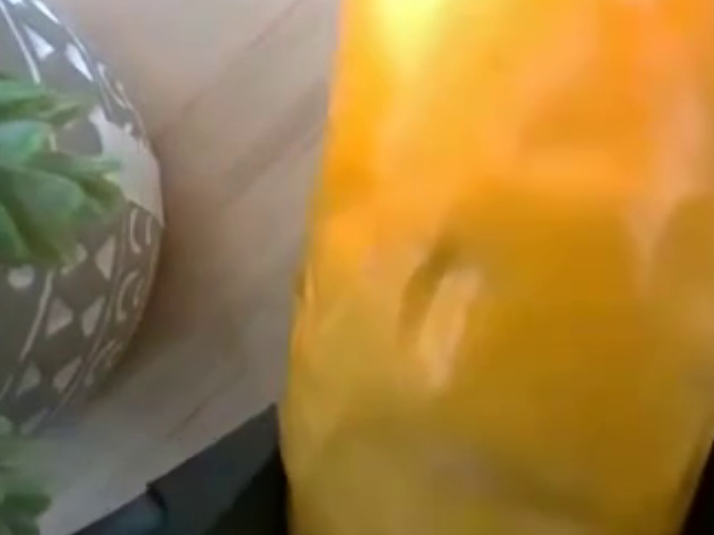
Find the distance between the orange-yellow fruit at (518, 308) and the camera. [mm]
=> 70 mm, roughly.
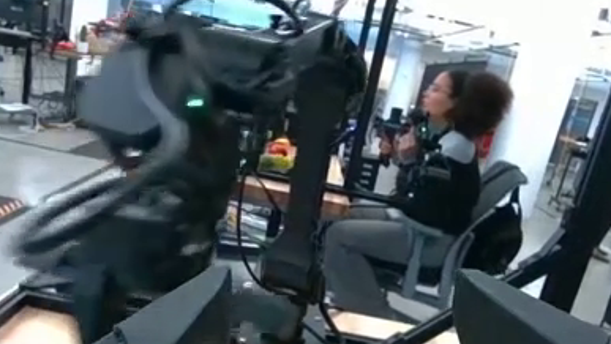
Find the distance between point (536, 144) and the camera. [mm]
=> 4608 mm, roughly.
